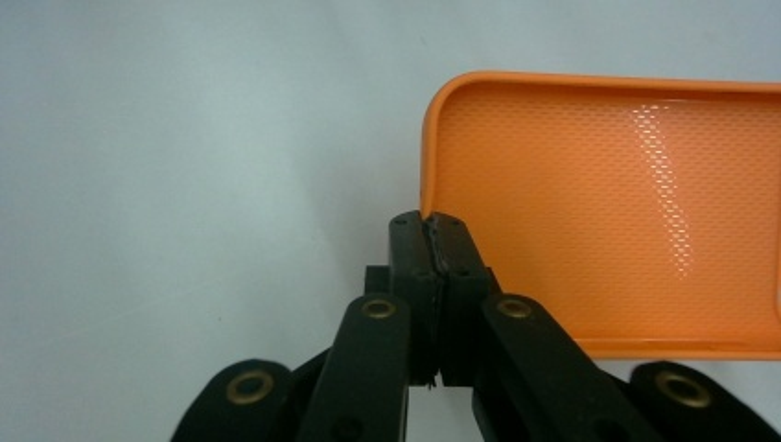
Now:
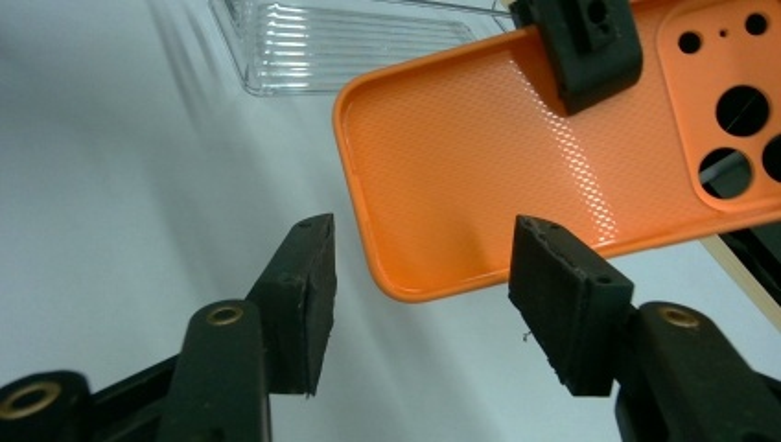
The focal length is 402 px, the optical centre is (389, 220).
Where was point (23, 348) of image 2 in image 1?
[16, 226]
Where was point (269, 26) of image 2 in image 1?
out of view
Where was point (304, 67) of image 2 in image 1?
out of view
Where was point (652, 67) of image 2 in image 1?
out of view
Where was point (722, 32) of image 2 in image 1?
out of view
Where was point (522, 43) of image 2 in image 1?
moved
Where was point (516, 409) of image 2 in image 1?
hidden
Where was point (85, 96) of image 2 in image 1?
out of view
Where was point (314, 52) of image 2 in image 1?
out of view
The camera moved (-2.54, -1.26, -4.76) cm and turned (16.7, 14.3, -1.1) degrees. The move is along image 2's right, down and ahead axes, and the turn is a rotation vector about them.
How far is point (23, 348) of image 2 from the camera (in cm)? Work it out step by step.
Same point in image 1: (16, 226)
Lens distortion: small
Without the rotation = (16, 226) rotated by (-16.7, -14.3, 1.1) degrees = (-269, 361)
Disparity in x = -269 − 23 = -292 px
Pixels from centre = -269 − 389 = -658 px
Depth = (focal length × move right − pixels from centre × move ahead) ÷ disparity = (402 × (-2.54) − (-658) × (-4.76)) ÷ (-292) = (-1021.08 − 3132.08) ÷ (-292) = -4153.16 ÷ (-292) = 14.2 cm
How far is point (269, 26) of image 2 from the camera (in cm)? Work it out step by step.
Same point in image 1: out of view, so can't triangulate
Estimated depth ≈ 28.6 cm
